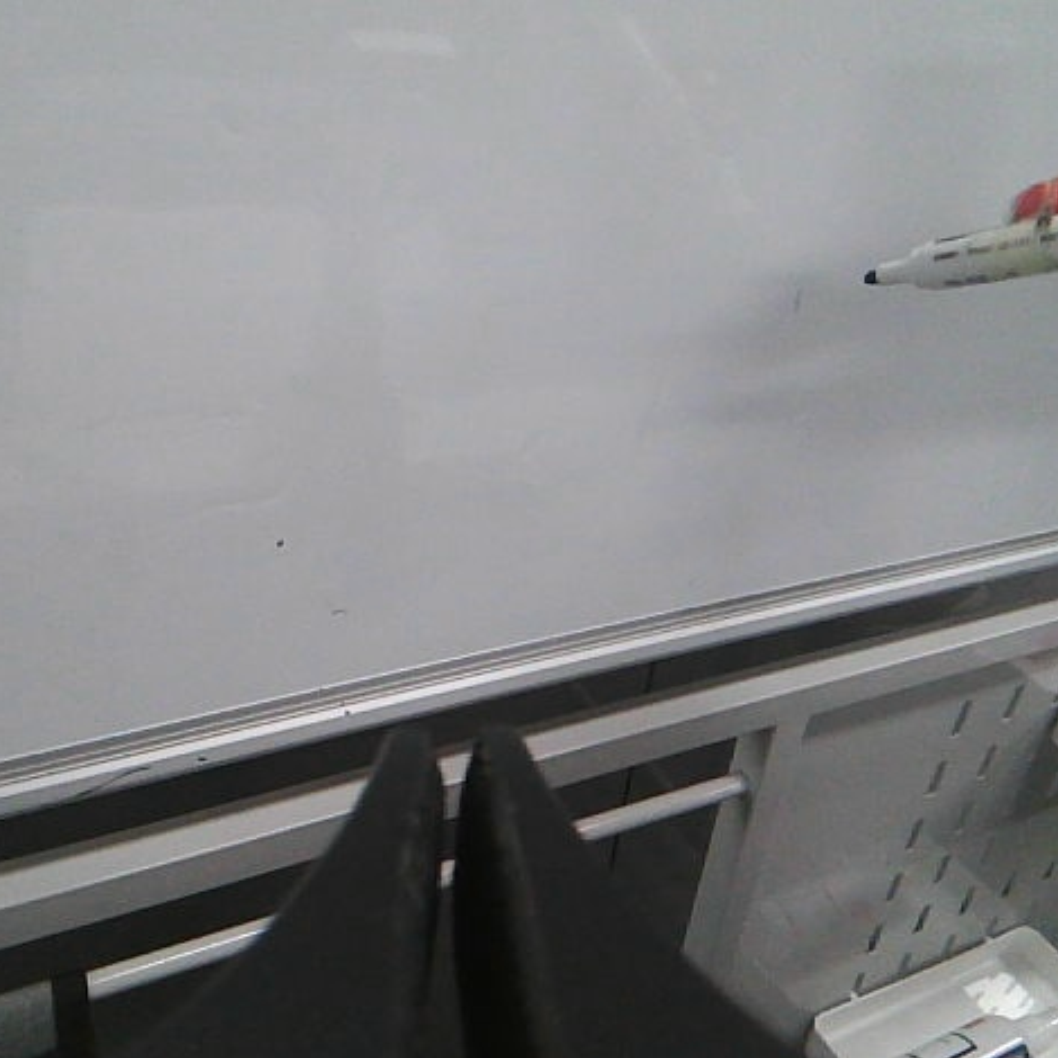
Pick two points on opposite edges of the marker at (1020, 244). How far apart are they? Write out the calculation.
Physical size ≈ 1.5 cm
Endpoints: (1016, 221), (1026, 276)
Apparent size = √((1026 - 1016)² + (276 - 221)²) = 56 px
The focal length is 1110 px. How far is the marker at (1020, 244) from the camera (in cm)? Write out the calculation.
Distance = focal length · physical size / apparent size = 1110 · 1.5 / 56 = 29.7 cm
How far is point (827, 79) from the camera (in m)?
0.34
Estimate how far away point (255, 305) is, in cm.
29.6
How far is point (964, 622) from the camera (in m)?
0.55
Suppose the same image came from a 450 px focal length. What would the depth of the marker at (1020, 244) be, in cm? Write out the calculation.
Distance = focal length · physical size / apparent size = 450 · 1.5 / 56 = 12.1 cm
